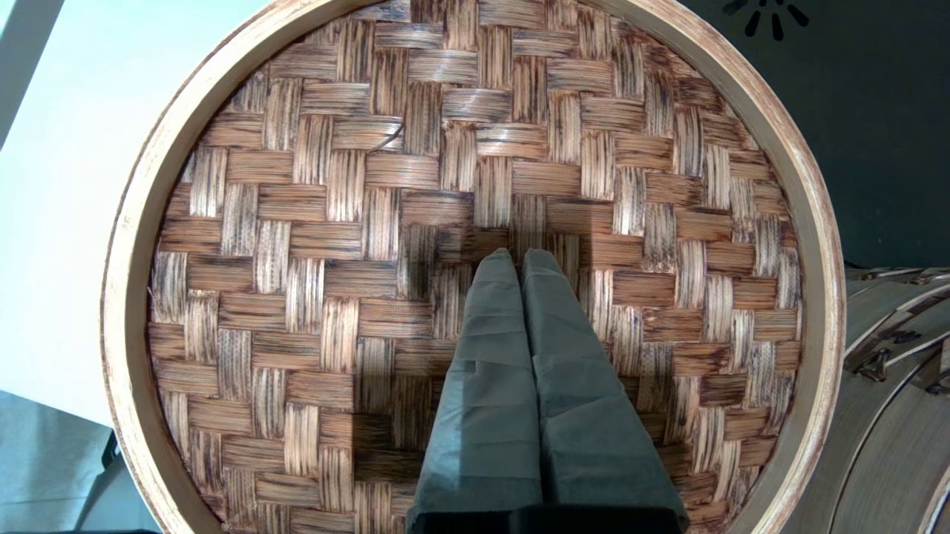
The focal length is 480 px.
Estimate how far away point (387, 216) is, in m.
0.157
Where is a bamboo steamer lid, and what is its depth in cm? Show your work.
Pixel: (326, 245)
Endpoints: (107, 266), (839, 266)
Span in pixels = 839 - 107 = 732 px
True span: about 24.0 cm
Distance = focal length * true span / span in pixels = 480 * 24.0 / 732 = 15.7 cm
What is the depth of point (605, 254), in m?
0.160
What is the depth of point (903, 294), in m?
0.230
